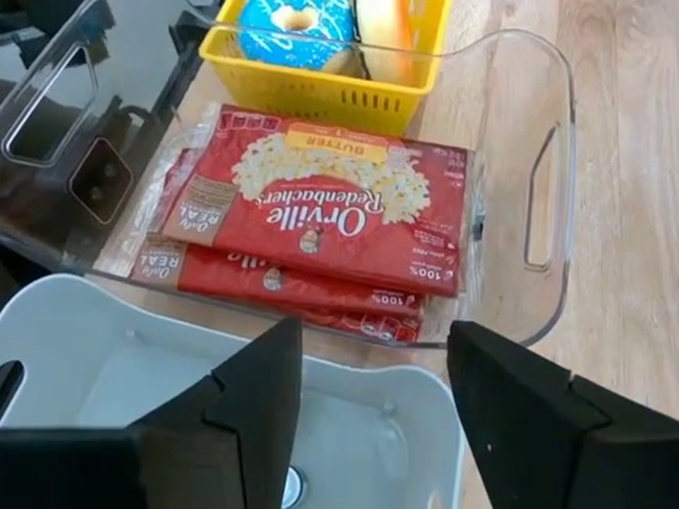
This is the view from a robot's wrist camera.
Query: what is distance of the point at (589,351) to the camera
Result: It's 0.261 metres away.
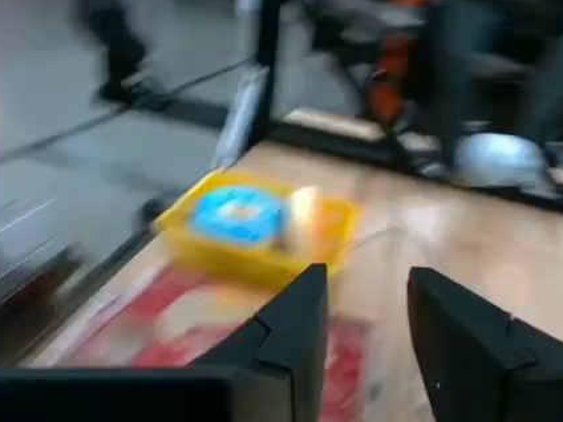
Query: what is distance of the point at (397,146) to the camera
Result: It's 0.590 metres away.
